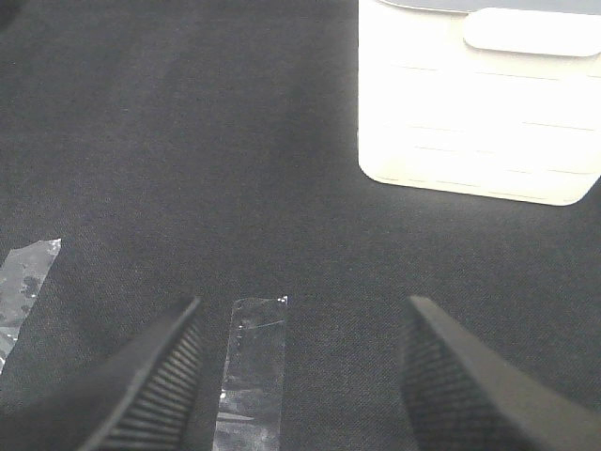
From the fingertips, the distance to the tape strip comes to 251 mm.
